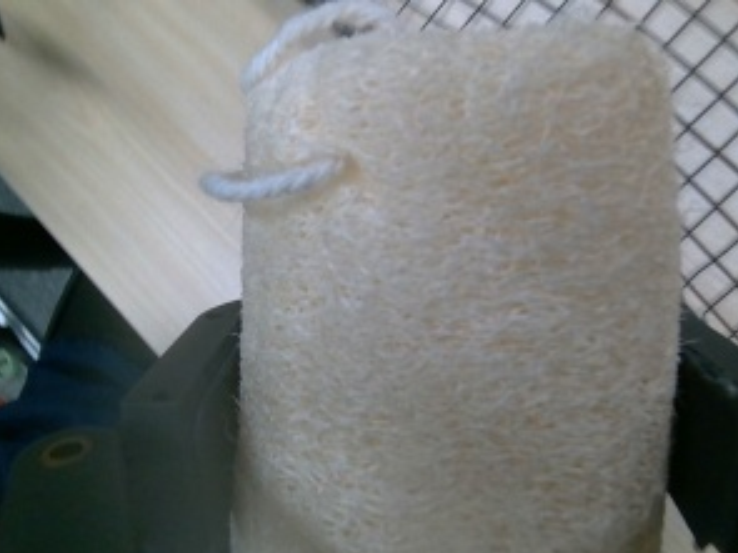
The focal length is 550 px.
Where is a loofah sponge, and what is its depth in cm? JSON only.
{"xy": [461, 314], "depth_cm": 6.2}
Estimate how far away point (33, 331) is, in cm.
138.5
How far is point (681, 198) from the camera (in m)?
0.199
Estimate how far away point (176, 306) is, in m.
0.296
